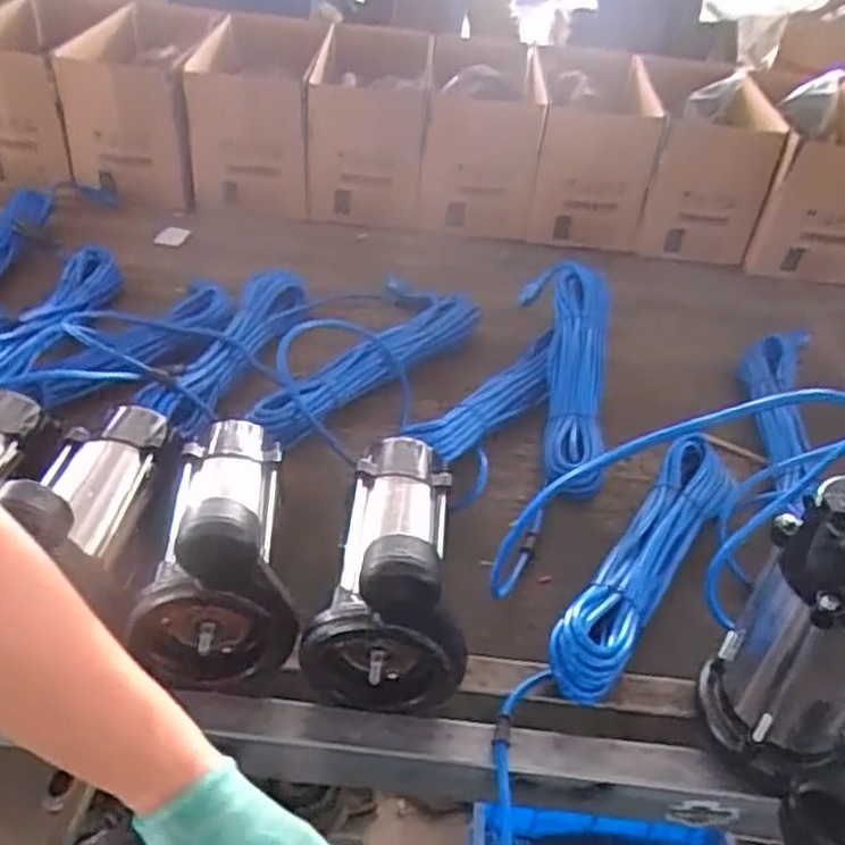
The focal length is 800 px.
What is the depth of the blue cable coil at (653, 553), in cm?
74.8
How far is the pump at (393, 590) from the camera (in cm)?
67.1
